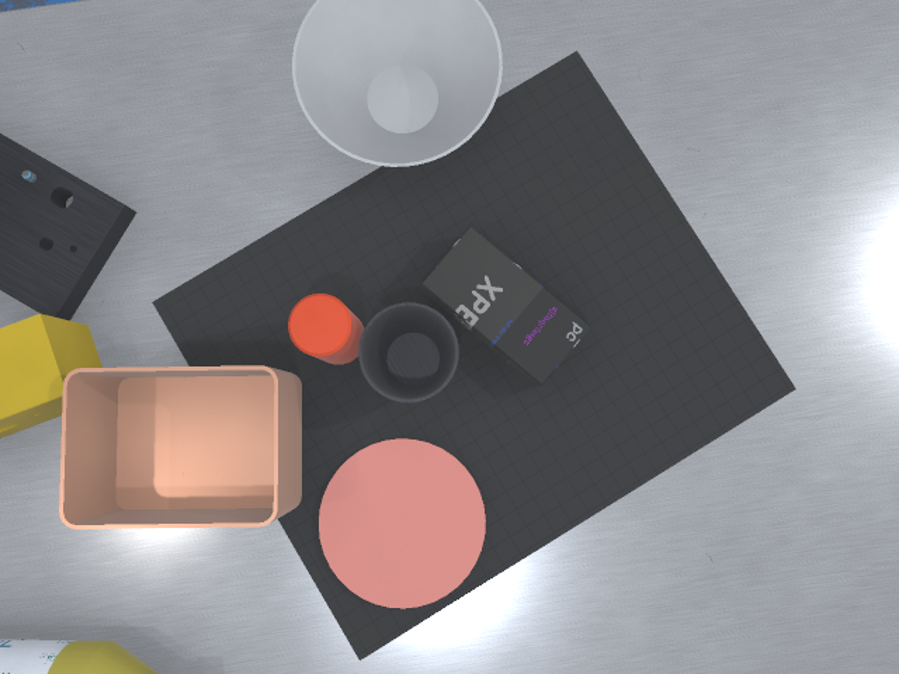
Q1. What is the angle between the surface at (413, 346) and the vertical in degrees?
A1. 90°

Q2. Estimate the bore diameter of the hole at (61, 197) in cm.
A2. 1.3 cm

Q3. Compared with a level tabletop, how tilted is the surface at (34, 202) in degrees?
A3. 0°

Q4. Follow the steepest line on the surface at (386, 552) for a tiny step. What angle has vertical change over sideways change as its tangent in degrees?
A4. 0°

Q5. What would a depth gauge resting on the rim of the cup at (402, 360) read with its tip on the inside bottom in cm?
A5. 5.0 cm

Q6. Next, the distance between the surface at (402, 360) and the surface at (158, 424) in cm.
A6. 14.5 cm

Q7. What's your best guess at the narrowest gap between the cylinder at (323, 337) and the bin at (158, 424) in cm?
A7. 1.7 cm

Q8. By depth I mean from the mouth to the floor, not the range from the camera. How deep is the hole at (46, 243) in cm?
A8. 0.8 cm

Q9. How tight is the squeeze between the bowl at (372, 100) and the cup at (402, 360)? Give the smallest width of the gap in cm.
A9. 7.3 cm

